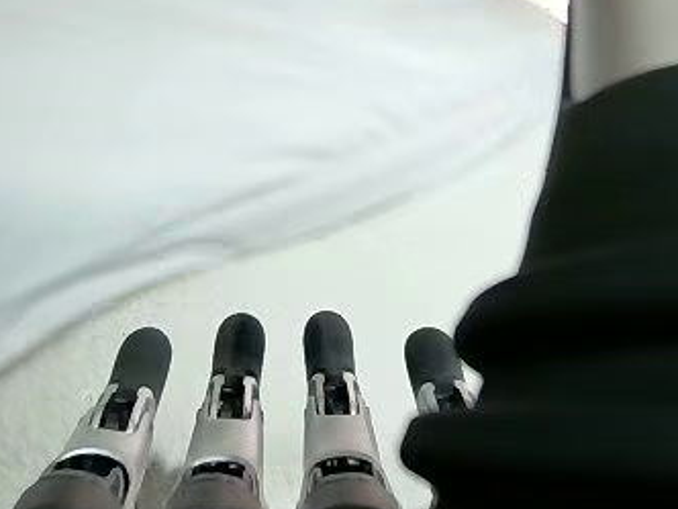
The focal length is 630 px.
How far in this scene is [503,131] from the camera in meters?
0.637

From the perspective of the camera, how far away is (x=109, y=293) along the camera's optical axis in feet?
0.932

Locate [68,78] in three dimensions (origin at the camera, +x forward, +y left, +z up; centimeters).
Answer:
(33.7, 15.3, 9.9)

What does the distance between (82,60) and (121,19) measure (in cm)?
6.3

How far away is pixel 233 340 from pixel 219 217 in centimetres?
21.3

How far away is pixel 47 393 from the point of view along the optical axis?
26.4 centimetres

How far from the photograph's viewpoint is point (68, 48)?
0.353 meters

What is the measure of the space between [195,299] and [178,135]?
102 mm

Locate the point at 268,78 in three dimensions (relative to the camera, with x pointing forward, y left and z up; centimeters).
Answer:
(43.8, 5.0, 12.6)

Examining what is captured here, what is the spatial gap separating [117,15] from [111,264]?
0.202m

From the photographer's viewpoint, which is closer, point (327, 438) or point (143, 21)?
point (327, 438)

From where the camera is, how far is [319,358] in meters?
0.133

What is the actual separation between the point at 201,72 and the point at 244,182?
0.099 m

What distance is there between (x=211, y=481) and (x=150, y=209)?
0.774 ft

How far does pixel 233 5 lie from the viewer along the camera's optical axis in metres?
0.497

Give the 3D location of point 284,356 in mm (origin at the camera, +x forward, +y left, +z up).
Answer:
(308, 26, -49)

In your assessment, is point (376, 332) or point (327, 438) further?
point (376, 332)

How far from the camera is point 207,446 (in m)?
0.104

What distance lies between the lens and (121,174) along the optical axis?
0.314 metres

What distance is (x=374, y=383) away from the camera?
32.1 cm
